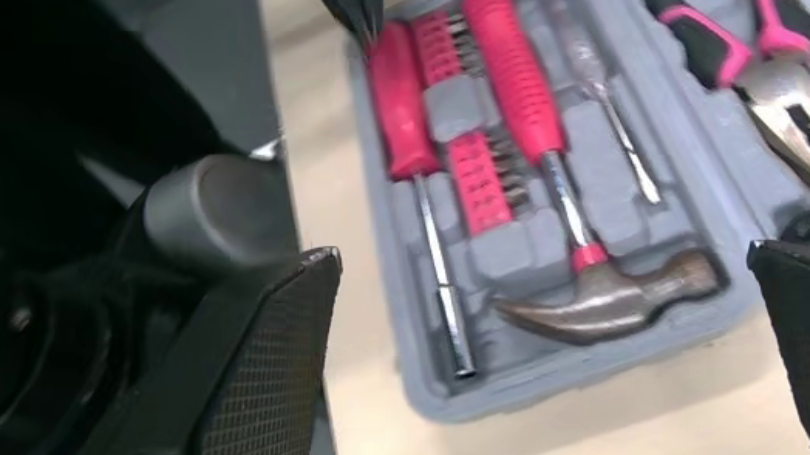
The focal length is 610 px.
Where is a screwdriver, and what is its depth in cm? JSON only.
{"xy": [396, 81], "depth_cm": 27.2}
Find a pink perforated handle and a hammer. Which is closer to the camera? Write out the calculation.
Pink perforated handle: pixel (523, 92), depth ≈ 24.8 cm
Hammer: pixel (612, 305), depth ≈ 20.1 cm
Comparison: 20.1 < 24.8
Answer: hammer
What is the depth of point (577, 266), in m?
0.212
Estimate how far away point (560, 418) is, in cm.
20.8
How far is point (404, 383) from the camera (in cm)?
20.6
